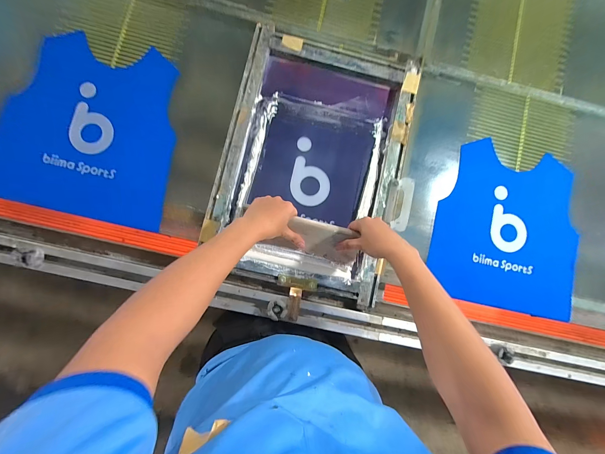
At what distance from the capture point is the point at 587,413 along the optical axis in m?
1.469

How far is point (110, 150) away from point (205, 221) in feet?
0.954

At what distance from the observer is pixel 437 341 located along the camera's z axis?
14.33 inches

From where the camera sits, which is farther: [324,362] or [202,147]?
[202,147]

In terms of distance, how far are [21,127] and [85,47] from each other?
8.95 inches

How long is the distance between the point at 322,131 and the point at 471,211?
411 mm

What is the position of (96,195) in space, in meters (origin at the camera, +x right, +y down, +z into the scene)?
(-0.493, -0.076, 0.632)

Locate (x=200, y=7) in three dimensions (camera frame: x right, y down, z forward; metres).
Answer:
(-0.251, -0.539, 0.650)

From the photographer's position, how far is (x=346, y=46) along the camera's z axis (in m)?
0.654

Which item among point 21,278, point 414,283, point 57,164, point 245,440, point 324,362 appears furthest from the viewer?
point 21,278

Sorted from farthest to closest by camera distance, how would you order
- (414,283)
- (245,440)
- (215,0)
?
(215,0), (414,283), (245,440)

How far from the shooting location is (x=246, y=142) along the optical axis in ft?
2.000

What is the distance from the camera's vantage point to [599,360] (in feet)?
2.069

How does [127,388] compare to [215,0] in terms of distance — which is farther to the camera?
[215,0]

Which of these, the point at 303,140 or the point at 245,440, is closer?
the point at 245,440

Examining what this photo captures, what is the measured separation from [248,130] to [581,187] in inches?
34.26

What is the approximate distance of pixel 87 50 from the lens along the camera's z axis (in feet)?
2.008

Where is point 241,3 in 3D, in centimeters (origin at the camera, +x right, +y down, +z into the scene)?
(-15.1, -55.6, 65.7)

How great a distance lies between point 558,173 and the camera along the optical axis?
0.670 metres

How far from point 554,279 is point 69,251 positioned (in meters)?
1.115

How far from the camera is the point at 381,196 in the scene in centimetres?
60.7

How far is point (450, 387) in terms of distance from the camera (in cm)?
33.4

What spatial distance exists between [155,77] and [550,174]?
99.1 centimetres
